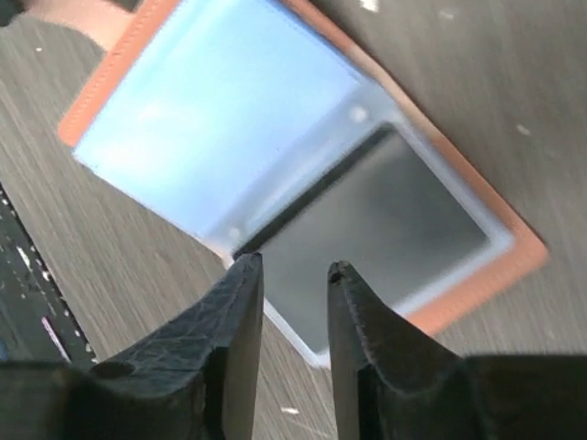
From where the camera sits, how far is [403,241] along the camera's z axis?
0.194m

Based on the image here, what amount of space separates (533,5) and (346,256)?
103 millimetres

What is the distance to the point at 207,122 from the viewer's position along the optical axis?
0.185 meters

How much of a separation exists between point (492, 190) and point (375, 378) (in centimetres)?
13.4

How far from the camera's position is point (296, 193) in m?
0.197

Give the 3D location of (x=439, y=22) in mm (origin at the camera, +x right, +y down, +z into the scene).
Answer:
(46, -63, 171)

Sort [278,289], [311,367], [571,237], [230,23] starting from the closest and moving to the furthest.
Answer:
[230,23] < [571,237] < [278,289] < [311,367]

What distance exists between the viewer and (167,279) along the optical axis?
25.1 centimetres

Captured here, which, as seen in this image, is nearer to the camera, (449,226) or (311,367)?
(449,226)

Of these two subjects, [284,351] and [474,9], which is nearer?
[474,9]

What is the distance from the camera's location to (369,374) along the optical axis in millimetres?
73

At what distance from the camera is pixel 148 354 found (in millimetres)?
83

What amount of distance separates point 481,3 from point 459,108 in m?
0.033

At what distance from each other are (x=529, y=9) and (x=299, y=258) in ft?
0.374

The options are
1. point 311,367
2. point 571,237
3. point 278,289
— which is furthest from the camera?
point 311,367

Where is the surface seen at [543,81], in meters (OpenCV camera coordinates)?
(0.079, -0.043, 0.169)

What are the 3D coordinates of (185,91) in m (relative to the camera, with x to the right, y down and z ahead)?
(-0.035, -0.042, 0.179)

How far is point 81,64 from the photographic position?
8.65 inches

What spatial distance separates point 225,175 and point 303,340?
77mm

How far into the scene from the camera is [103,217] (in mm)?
249

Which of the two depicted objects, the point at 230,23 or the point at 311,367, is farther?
the point at 311,367

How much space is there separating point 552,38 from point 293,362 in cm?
16.5

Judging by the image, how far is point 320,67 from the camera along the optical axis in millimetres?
172
